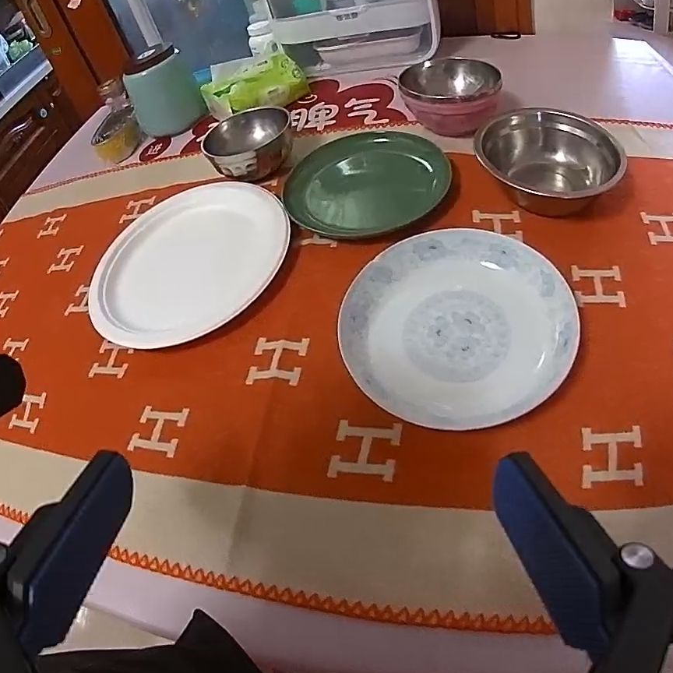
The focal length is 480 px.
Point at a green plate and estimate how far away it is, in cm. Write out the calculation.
Location: (368, 184)
Endpoints: (285, 205), (450, 164)
Size in pixels = √((450 − 285)² + (205 − 164)²) = 170 px
Real size ≈ 17.5 cm
Distance from the camera = focal length × real size ÷ size in pixels = 480 × 17.5 ÷ 170 = 49.4 cm
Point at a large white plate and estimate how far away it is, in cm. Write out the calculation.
Location: (191, 262)
Endpoints: (96, 330), (280, 202)
Size in pixels = √((280 − 96)² + (330 − 202)²) = 224 px
Real size ≈ 22.7 cm
Distance from the camera = focal length × real size ÷ size in pixels = 480 × 22.7 ÷ 224 = 48.6 cm
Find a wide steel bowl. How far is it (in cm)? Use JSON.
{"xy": [547, 161], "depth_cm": 43.2}
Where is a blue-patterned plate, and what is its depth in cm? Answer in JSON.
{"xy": [458, 327], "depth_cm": 35.1}
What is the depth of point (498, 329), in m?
0.340
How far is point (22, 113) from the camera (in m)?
1.441
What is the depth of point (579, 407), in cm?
29.2
